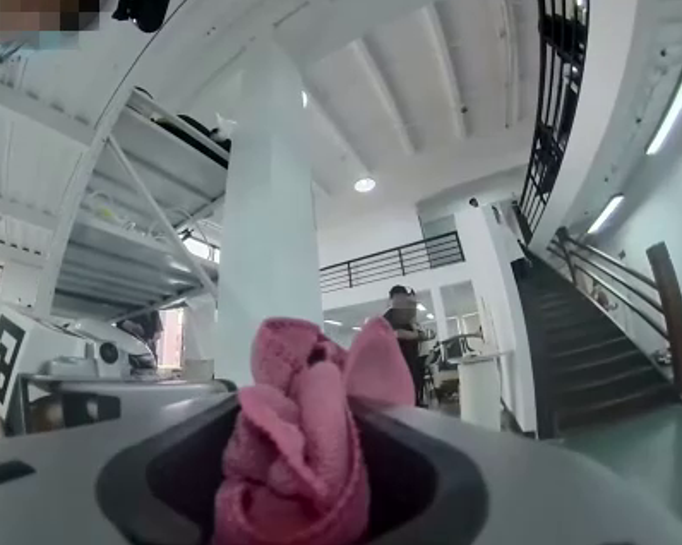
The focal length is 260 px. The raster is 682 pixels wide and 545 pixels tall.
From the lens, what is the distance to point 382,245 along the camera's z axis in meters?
6.721

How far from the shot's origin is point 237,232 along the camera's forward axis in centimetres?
72.1

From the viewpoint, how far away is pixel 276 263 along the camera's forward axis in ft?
2.233

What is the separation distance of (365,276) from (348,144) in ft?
10.716

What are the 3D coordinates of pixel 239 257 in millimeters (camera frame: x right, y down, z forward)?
(-286, -41, 689)

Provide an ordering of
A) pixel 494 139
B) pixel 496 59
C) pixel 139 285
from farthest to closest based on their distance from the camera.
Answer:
pixel 494 139
pixel 496 59
pixel 139 285

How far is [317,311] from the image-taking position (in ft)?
2.606

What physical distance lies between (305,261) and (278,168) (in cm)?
31.6

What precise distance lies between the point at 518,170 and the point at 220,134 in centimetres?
715.6

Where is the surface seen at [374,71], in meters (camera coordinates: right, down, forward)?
(0.713, -3.750, 4.139)

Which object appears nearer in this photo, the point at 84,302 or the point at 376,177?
the point at 84,302

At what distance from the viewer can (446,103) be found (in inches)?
201.74

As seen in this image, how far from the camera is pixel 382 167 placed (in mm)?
6859

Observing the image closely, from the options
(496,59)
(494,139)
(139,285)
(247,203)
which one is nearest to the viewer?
(247,203)

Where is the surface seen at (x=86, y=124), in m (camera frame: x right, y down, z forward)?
(-1.976, -1.201, 1.297)

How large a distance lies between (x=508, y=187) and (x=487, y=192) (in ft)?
1.744

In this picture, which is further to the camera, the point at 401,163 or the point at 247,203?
the point at 401,163

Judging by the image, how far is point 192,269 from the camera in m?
0.677

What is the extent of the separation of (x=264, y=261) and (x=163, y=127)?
0.646 m

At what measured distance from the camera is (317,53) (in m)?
1.168

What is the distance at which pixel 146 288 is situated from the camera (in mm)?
961

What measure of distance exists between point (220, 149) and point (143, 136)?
292 millimetres
